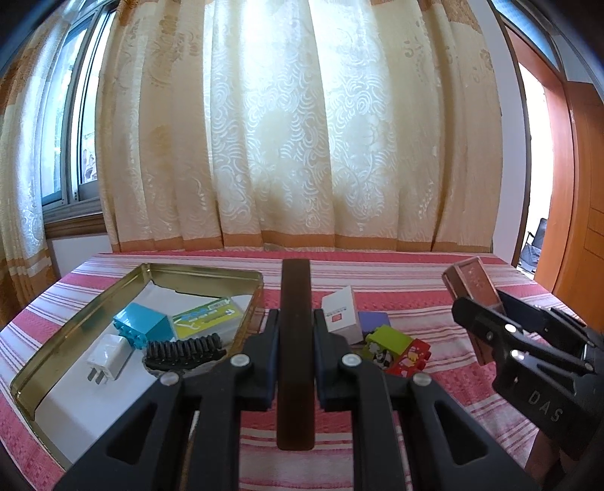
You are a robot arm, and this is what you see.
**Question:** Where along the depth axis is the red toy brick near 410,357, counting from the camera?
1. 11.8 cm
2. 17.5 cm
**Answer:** 2.

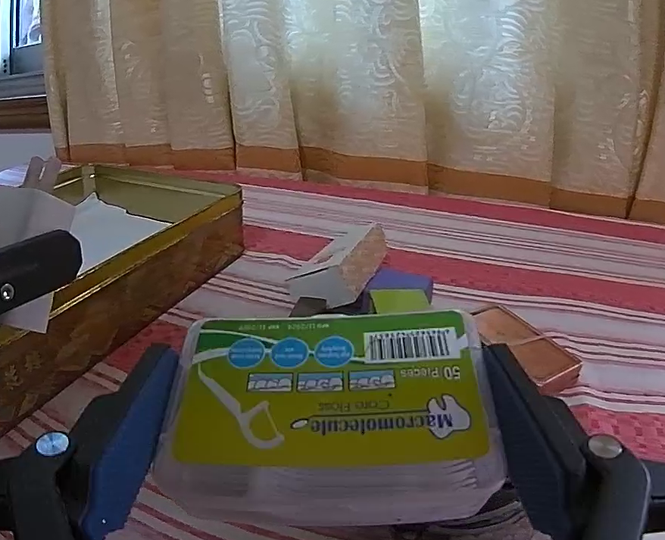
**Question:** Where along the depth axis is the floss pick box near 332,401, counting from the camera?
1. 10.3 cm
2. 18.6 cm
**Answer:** 1.

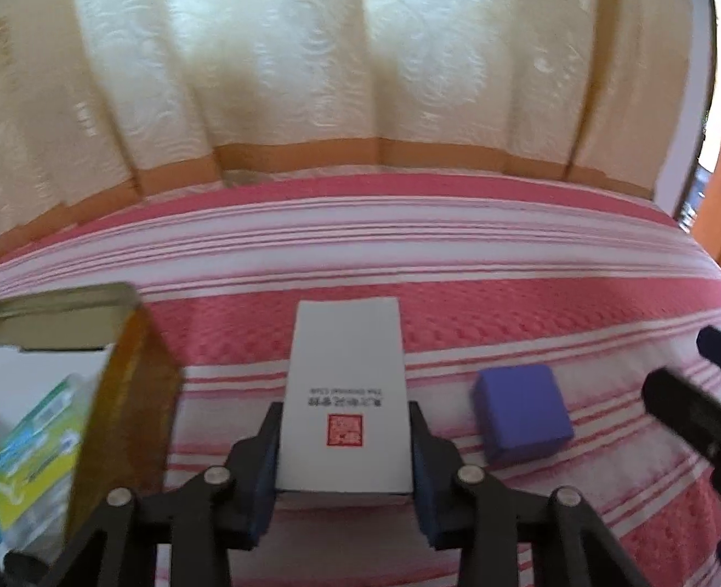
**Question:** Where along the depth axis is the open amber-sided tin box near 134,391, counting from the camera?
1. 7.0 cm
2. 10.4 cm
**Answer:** 2.

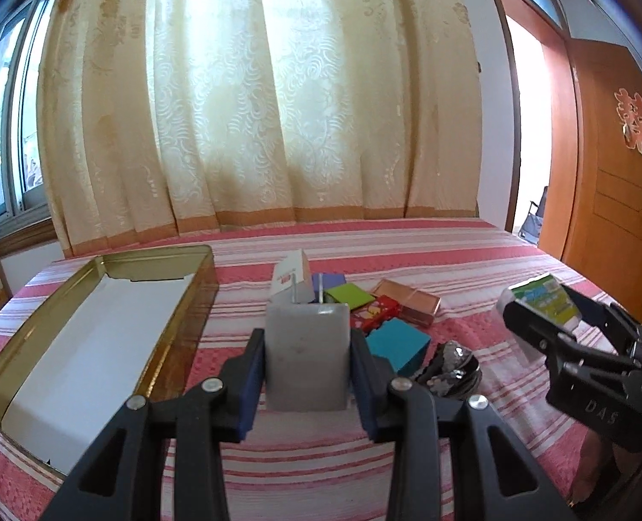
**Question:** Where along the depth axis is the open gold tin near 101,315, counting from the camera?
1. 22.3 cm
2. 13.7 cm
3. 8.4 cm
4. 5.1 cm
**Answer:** 1.

